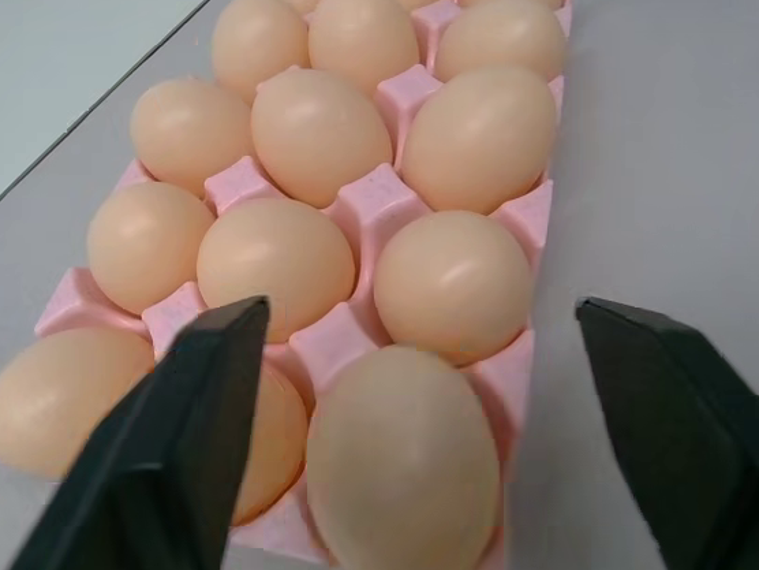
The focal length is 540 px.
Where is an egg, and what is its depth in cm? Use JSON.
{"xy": [403, 464], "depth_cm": 9.1}
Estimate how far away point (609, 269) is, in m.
0.16
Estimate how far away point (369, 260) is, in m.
0.15
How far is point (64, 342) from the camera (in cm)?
13.7
